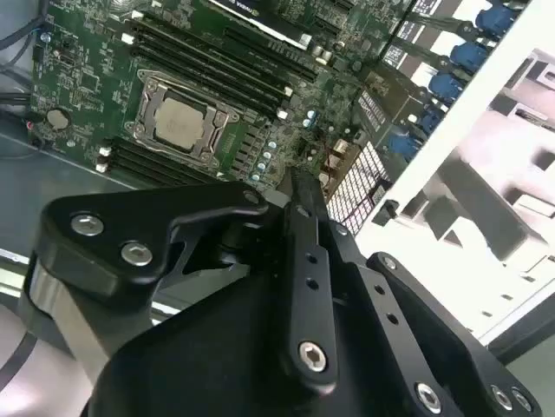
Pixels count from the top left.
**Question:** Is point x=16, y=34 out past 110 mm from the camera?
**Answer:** yes

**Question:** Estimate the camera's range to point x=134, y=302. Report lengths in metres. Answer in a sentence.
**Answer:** Measured from the camera, point x=134, y=302 is 0.072 m away.

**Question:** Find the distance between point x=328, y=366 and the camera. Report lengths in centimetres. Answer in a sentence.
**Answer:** The z-distance from the camera to point x=328, y=366 is 6.5 cm.

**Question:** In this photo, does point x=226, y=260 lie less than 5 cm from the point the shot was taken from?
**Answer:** no

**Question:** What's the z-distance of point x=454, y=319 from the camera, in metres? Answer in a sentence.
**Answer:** In camera coordinates, point x=454, y=319 has a depth of 0.103 m.

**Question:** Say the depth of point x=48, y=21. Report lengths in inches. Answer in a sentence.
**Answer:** Along the camera's viewing axis, point x=48, y=21 is 11.8 in out.

